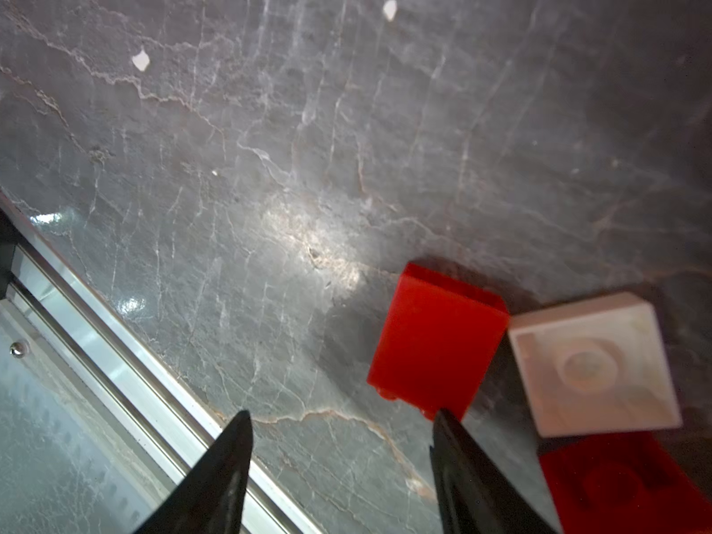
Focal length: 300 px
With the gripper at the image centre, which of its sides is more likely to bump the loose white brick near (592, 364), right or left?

right

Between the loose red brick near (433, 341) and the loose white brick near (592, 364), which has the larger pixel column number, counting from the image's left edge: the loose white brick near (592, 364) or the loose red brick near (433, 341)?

the loose white brick

